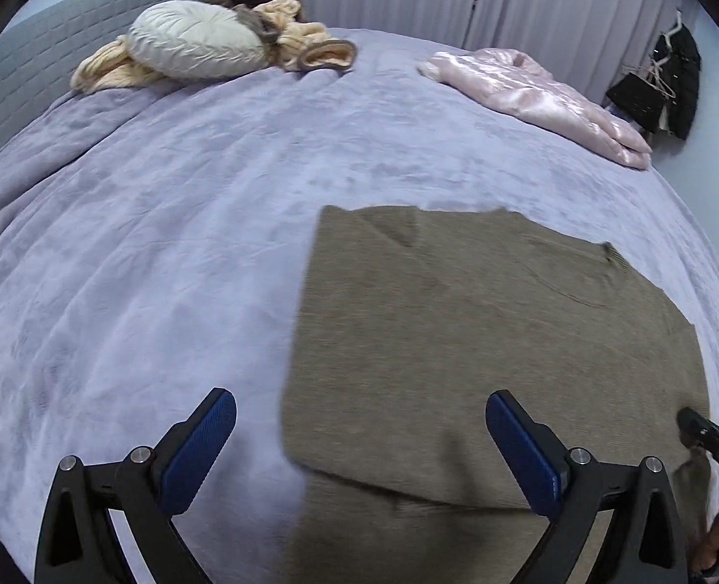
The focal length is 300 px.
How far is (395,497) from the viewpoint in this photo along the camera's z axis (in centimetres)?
12.4

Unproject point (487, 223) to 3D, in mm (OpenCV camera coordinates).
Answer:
(113, -62, 247)

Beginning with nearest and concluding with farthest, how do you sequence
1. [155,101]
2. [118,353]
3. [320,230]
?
[118,353] < [320,230] < [155,101]

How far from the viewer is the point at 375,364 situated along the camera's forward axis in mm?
165

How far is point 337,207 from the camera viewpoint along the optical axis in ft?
0.780

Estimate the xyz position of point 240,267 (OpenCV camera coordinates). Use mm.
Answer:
(-84, -18, 200)

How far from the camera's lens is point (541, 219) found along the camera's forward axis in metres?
0.273

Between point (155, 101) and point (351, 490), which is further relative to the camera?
point (155, 101)

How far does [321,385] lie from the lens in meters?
0.153

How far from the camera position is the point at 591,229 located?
277 millimetres

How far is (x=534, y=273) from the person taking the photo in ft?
0.728

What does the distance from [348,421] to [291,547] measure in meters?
0.074

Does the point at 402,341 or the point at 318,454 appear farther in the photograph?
the point at 402,341

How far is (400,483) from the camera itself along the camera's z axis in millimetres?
127

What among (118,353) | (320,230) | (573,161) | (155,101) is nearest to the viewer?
(118,353)

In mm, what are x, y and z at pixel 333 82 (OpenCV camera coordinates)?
(-47, -379, 448)

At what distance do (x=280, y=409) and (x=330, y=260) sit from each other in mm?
104

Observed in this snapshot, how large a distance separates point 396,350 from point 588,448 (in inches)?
6.00

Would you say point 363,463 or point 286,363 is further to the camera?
point 286,363

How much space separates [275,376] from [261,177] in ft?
0.610

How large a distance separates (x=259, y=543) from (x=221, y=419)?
78 mm

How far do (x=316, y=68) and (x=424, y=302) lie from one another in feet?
1.806

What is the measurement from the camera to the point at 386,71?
1.685 ft
